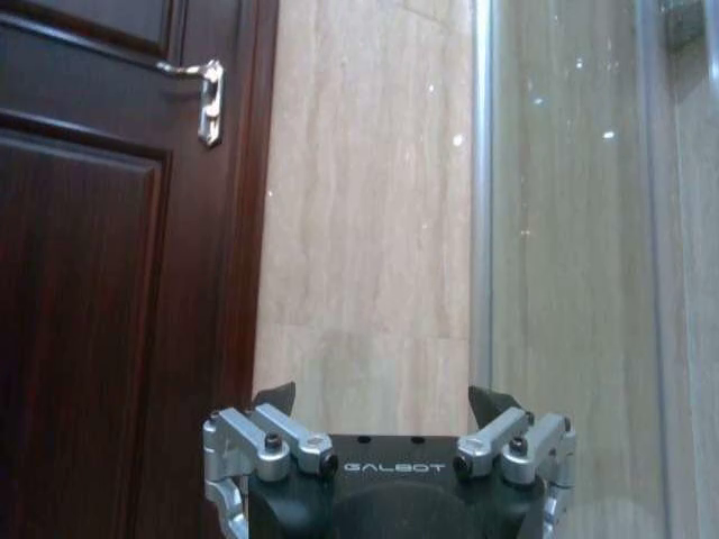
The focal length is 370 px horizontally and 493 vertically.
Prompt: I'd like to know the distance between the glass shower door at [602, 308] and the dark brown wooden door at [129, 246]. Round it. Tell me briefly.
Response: approx 87 cm

